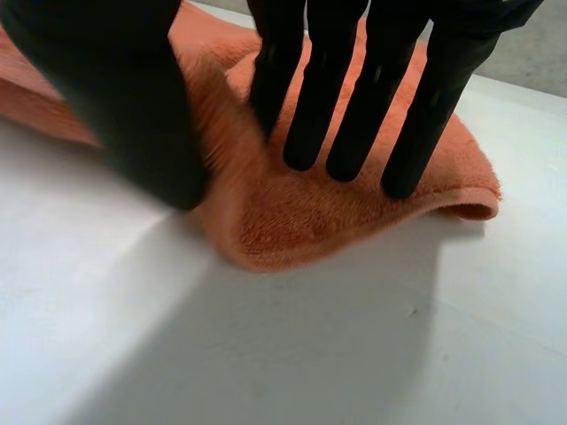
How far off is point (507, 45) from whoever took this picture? 51.0 centimetres
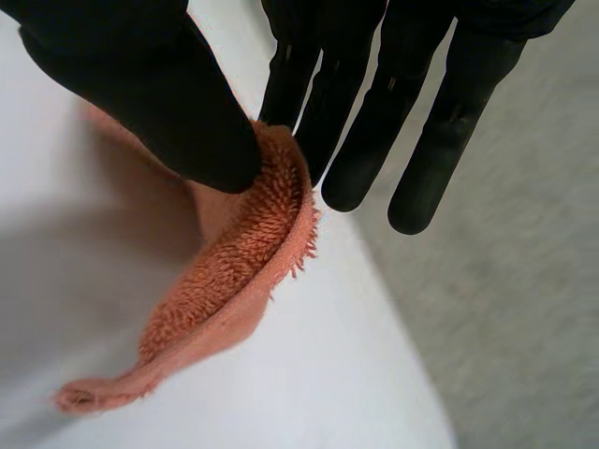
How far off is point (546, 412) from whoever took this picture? 56.9 centimetres
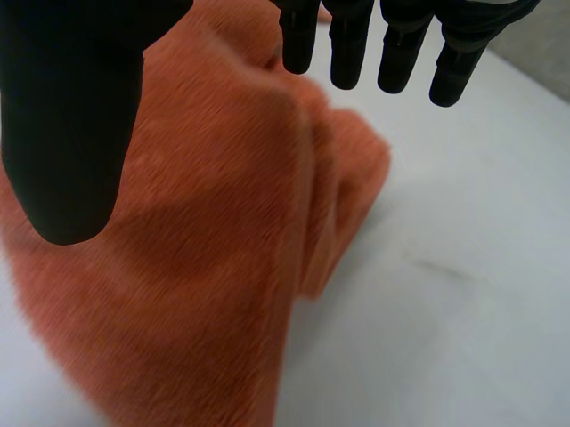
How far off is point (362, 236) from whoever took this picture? 23.6 centimetres
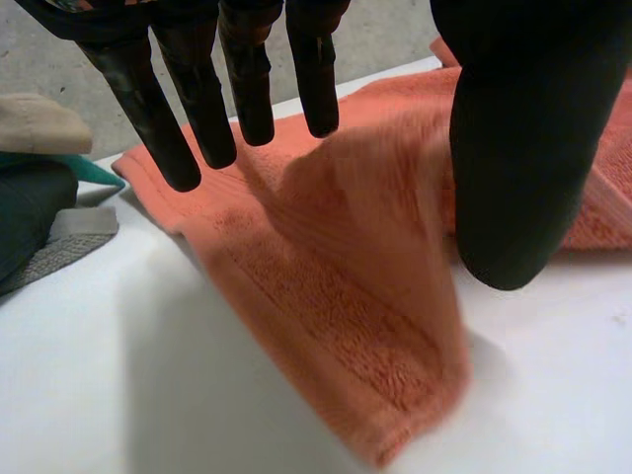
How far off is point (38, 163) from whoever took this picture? 24.5 centimetres
